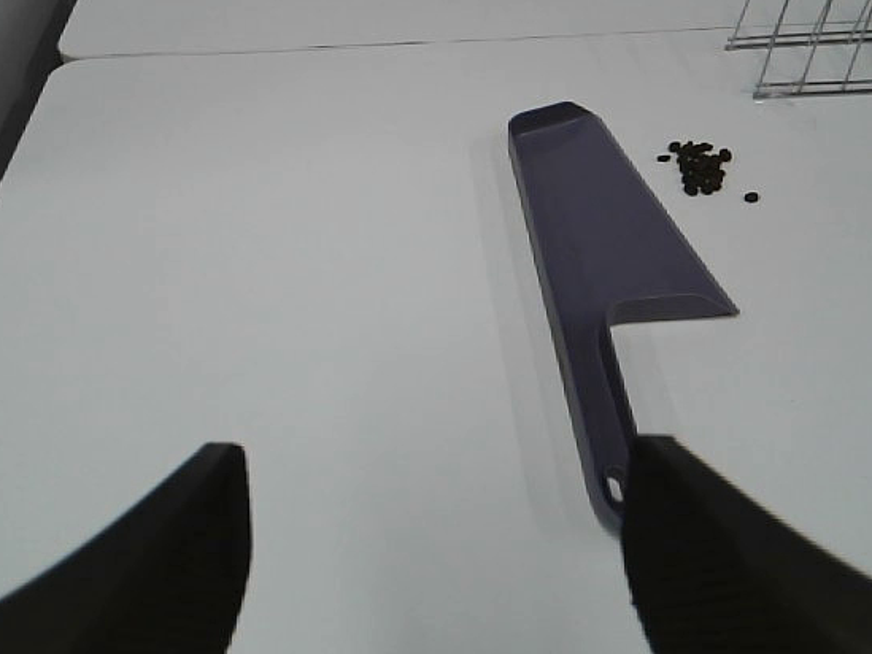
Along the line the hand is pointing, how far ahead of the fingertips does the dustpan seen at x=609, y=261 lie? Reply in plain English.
Along where the gripper points, the separation between its tips and the dustpan seen at x=609, y=261 is 0.381 metres.

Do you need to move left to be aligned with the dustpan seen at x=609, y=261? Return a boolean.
false

